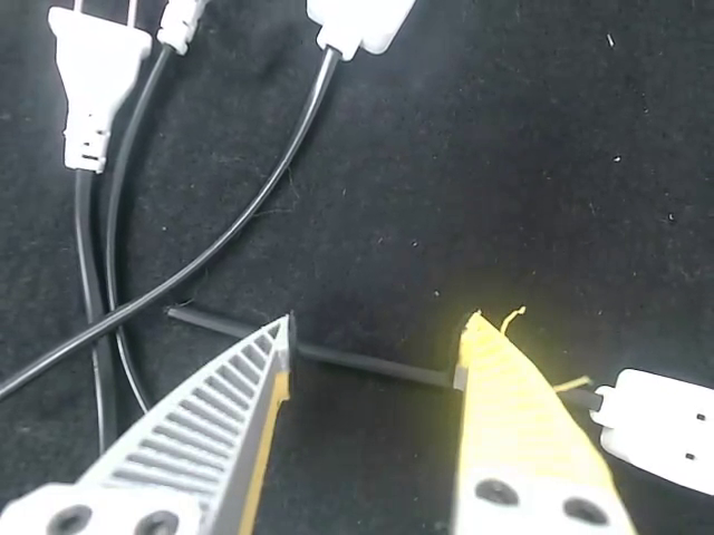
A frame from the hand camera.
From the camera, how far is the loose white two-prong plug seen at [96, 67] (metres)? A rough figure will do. 0.13 m.
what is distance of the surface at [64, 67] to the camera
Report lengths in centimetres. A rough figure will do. 13 cm.
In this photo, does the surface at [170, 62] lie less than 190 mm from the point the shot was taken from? Yep.
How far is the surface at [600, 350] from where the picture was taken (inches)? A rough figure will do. 7 in.
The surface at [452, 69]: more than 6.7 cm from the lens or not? Yep.
